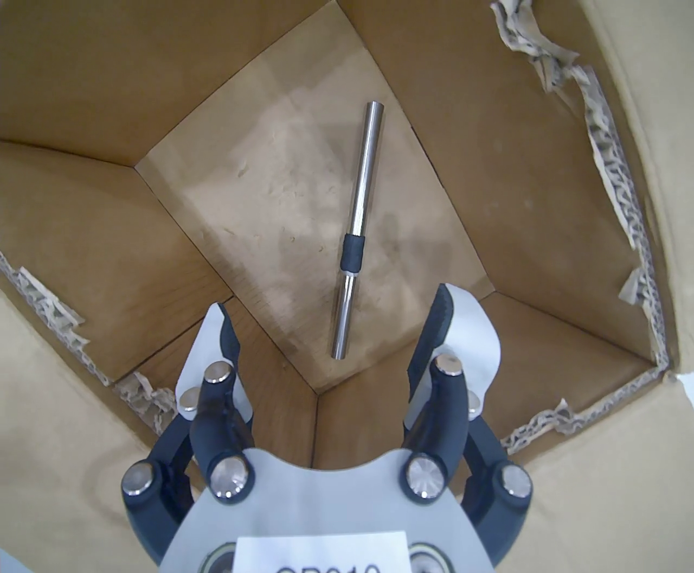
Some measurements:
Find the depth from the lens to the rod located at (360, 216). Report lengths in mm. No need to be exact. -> Roughly 227 millimeters
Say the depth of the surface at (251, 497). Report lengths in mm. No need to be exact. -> Roughly 60 millimeters
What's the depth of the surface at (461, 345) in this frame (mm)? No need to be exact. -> Roughly 84 millimeters
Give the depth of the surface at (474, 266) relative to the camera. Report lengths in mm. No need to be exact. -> Roughly 254 millimeters
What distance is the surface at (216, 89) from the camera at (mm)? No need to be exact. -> Roughly 208 millimeters
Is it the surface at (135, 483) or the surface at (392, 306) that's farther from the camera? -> The surface at (392, 306)
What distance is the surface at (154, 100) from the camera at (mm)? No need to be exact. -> Roughly 179 millimeters
